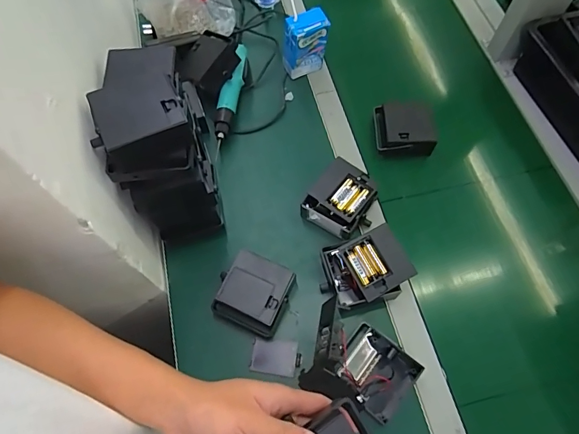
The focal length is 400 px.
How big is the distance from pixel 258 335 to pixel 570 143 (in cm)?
59.1

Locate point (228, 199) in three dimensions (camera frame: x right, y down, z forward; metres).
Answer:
(-0.099, -0.029, 0.654)

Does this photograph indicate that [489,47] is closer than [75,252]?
No

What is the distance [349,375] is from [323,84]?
0.511 meters

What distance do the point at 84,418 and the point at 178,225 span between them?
31.7 centimetres

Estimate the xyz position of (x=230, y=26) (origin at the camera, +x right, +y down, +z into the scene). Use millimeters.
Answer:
(-117, -378, 801)

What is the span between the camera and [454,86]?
3.105 ft

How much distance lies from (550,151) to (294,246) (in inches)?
20.40

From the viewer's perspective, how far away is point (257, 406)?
1.015 feet

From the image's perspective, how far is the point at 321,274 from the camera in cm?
59.3

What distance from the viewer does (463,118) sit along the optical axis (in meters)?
0.961

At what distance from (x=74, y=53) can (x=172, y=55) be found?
0.448 feet

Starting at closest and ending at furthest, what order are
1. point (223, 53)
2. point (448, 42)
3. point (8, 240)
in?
point (8, 240) → point (223, 53) → point (448, 42)

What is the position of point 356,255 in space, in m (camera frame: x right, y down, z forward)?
(0.091, 0.052, 0.550)

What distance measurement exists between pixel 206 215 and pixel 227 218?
7.0 centimetres

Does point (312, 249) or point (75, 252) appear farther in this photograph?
point (312, 249)

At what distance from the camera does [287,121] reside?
718 mm

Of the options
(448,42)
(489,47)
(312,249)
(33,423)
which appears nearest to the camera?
(33,423)

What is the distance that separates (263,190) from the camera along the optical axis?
2.176 feet

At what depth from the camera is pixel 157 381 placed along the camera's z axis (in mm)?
325

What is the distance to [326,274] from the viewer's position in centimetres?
57.6

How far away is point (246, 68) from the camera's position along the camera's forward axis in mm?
724

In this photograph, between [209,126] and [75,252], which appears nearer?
[75,252]
